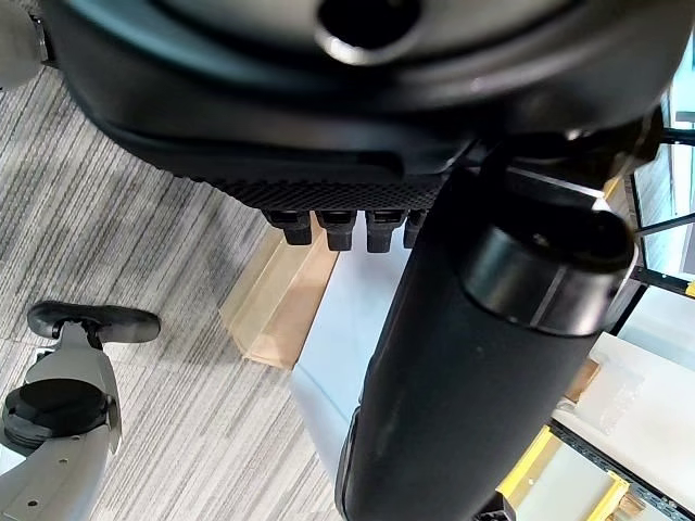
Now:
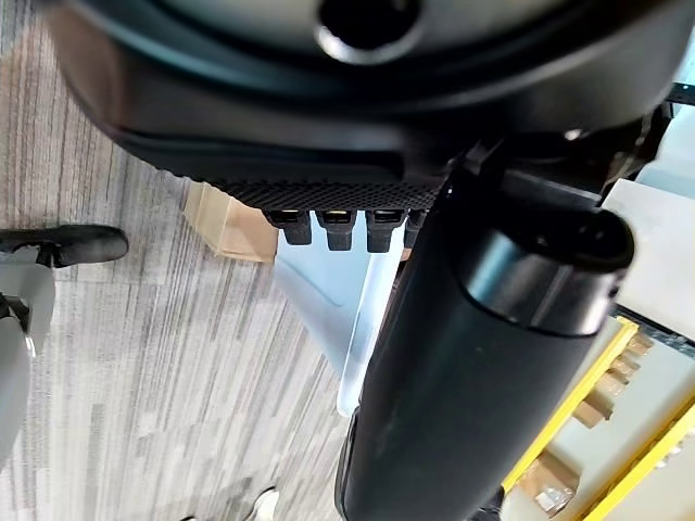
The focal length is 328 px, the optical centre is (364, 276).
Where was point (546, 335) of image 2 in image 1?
on the gripper
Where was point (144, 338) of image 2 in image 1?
[137, 423]
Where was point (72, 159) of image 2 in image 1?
[140, 253]
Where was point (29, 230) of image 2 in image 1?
[76, 305]
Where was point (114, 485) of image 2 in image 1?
out of view
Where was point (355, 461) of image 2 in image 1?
on the gripper
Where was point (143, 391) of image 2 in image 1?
[115, 483]
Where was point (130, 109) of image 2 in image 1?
on the gripper
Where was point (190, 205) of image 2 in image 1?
[228, 305]
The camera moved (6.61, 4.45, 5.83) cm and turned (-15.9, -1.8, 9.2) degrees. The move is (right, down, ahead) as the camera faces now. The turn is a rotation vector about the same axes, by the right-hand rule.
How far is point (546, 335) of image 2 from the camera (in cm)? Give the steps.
Same point in image 1: it moves with the camera, so can't triangulate
Depth by eye ≈ 5.4 cm
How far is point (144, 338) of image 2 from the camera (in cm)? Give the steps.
Same point in image 1: (137, 423)
Lens distortion: small
Without the rotation = (137, 423) rotated by (15.9, 1.8, -9.2) degrees = (188, 351)
Disparity in x = 188 - 144 = 44 px
Pixels from centre = 188 - 364 = -176 px
Depth = (focal length * move right - pixels from centre * move ahead) / disparity = (328 * 6.61 - (-176) * 5.83) / 44 = (2168.08 - (-1026.08)) / 44 = 3194.16 / 44 = 72.6 cm
